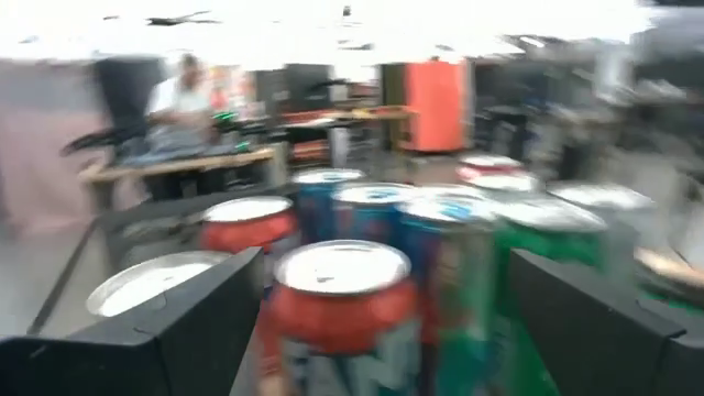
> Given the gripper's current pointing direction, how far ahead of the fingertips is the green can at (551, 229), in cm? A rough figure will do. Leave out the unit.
7
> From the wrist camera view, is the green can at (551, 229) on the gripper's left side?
No.
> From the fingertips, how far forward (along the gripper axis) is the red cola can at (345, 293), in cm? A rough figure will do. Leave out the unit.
4
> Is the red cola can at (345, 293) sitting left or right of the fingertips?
left
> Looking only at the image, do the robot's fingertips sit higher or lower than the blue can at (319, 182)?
Lower.
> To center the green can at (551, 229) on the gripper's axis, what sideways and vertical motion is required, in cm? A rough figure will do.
right: 9, then down: 2
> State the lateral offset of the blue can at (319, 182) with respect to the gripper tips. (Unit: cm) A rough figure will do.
left: 4
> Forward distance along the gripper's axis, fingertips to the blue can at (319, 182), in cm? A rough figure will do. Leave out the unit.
16
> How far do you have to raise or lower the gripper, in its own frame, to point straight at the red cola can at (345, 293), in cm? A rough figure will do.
down: 4
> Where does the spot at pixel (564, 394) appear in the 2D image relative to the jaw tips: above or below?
Below.
